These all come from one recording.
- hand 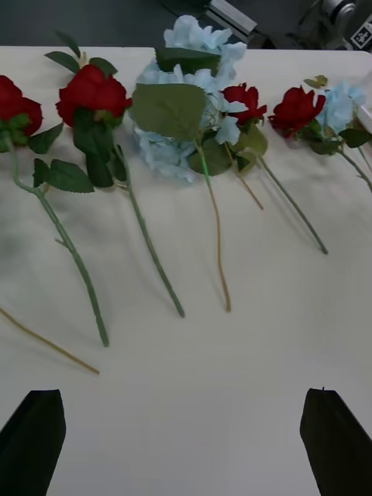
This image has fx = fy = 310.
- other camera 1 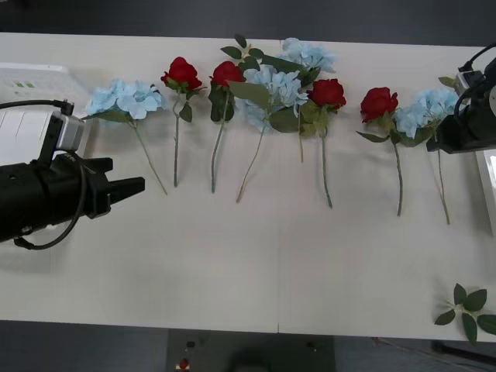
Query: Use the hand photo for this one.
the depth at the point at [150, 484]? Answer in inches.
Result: I'd say 10.2in.
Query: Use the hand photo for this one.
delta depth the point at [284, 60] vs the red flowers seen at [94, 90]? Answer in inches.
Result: Close to 14.7in.
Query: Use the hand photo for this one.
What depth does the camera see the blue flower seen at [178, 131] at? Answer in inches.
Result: That's 15.2in.
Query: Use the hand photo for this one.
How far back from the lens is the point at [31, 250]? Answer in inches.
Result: Around 12.3in.
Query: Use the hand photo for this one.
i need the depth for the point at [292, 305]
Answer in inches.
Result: Depth: 15.7in.
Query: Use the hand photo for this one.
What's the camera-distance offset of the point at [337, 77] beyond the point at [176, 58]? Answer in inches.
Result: The point at [337, 77] sits 16.0in further back.
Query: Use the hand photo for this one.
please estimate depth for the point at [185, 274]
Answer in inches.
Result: It's about 14.3in away.
